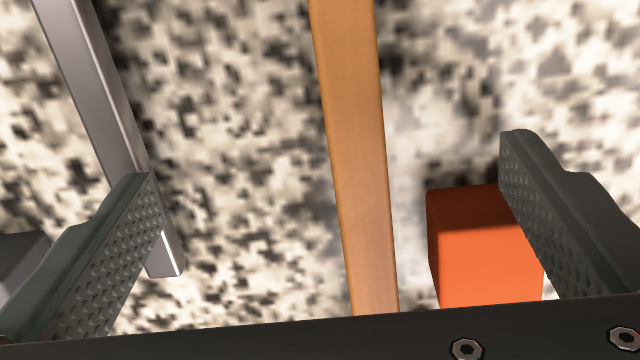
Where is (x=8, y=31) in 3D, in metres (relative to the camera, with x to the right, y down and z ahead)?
(-0.099, -0.047, 0.161)

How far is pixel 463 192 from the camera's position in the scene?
0.18 m

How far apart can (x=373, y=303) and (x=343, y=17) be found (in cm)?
10.3

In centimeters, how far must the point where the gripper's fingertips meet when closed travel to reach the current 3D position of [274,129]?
2.6

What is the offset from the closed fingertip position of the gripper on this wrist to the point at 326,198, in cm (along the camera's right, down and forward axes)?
(0.1, 0.7, 2.4)

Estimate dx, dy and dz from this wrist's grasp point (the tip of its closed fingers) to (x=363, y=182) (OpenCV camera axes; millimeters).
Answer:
(13, 1, -3)

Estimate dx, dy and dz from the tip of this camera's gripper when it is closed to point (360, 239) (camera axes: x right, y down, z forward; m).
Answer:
(0.013, 0.021, 0.008)

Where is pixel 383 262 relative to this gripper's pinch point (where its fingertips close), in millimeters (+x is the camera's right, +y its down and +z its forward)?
(21, 29, 12)

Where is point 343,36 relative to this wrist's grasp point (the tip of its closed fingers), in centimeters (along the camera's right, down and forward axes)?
(0.5, -3.9, -2.4)

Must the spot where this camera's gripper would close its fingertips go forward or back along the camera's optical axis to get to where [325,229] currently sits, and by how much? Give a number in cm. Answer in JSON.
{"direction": "forward", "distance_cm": 3.1}

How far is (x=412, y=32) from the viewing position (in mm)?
158

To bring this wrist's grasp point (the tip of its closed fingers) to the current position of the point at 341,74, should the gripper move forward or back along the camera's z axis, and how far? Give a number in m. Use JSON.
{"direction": "back", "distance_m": 0.019}

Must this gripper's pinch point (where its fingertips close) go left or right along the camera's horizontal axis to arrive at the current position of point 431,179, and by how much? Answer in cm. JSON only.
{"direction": "right", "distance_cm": 3.9}

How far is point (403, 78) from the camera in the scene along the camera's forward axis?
165 millimetres

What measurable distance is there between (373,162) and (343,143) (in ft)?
0.04

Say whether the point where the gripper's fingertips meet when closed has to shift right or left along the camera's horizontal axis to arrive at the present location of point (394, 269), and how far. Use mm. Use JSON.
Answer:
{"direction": "right", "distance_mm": 25}

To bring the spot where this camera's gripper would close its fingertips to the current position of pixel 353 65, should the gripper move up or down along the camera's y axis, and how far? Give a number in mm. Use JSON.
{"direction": "up", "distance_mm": 32}

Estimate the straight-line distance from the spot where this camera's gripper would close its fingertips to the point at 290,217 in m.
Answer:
0.03

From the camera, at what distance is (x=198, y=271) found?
0.21 m
